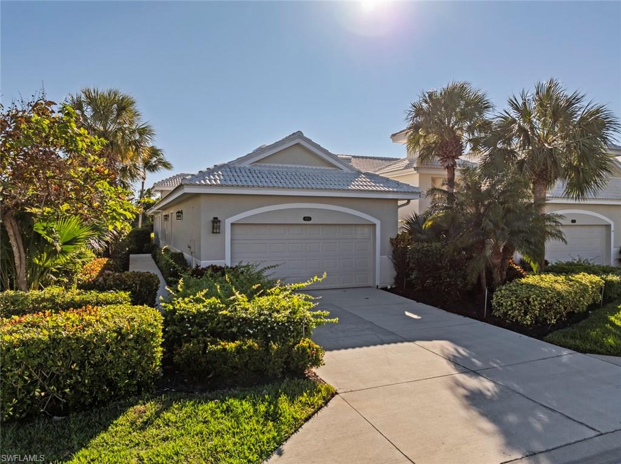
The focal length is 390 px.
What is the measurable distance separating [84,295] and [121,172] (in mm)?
15042

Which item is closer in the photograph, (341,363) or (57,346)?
(57,346)

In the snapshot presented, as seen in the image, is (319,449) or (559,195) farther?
(559,195)

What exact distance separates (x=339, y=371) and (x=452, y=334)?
3.16 metres

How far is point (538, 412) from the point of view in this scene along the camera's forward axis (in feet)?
14.4

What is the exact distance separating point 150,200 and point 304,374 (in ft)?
14.8

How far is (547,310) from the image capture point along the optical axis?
8359mm

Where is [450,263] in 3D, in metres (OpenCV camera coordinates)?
(3.82, 0.85, 10.57)

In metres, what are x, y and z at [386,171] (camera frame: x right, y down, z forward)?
(3.88, -3.10, 19.89)

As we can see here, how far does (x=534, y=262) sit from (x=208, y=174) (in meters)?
9.23

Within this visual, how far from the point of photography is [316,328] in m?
7.68

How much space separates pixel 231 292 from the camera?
6.31 m

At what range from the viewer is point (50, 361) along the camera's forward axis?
12.6ft

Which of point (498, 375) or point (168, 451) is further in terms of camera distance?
point (498, 375)

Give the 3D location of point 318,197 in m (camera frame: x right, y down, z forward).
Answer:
(0.23, -1.06, 11.81)

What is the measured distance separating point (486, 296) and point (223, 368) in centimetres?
698

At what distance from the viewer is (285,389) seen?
15.4 feet

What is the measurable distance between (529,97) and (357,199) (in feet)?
20.8

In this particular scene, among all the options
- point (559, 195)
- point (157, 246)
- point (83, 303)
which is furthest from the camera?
point (157, 246)

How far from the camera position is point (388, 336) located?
7328 mm

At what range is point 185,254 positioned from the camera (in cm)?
1380

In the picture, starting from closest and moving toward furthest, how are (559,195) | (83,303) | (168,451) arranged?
(168,451)
(83,303)
(559,195)

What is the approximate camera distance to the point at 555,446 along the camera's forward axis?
3.73 m
